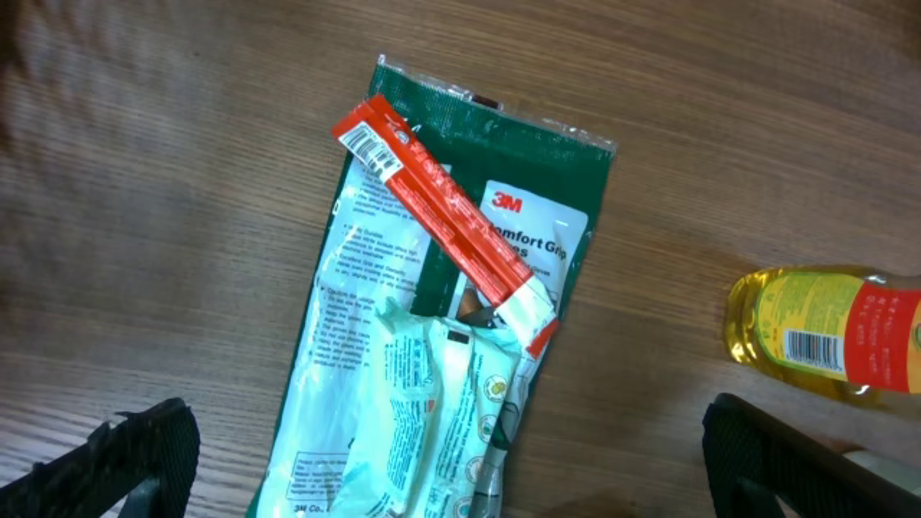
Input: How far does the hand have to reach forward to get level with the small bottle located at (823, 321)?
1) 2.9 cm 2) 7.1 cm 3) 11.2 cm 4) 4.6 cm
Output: 3
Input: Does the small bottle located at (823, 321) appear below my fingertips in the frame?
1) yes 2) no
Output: 2
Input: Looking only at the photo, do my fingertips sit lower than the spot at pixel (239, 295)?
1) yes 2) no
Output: 1
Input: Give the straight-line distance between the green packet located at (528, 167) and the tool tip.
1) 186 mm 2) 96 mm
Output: 1
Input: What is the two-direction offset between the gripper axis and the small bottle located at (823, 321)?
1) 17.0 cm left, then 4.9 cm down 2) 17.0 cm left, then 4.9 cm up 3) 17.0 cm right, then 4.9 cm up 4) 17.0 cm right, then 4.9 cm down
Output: 4
